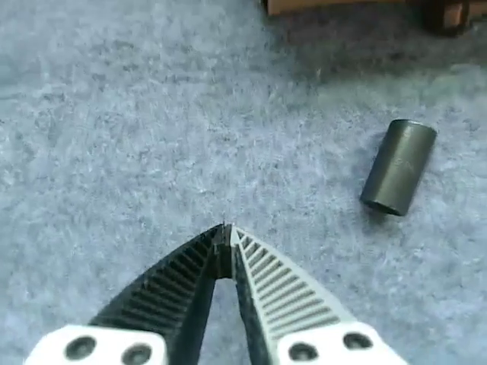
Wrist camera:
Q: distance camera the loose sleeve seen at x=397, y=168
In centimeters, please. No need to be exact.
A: about 12 centimeters
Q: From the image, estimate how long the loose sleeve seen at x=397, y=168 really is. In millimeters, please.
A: about 33 millimeters
